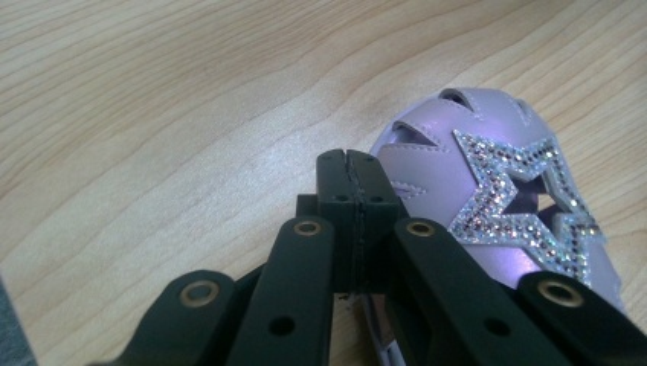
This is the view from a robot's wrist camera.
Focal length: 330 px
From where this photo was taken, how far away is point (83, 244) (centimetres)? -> I'd say 11.5 cm.
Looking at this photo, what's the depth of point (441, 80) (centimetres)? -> The camera is 14.4 cm from point (441, 80).
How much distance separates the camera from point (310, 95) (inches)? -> It's about 5.3 in away.
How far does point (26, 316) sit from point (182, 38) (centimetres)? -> About 11.4 cm, straight-line.
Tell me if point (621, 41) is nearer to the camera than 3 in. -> No.
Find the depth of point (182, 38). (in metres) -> It's roughly 0.135 m from the lens.
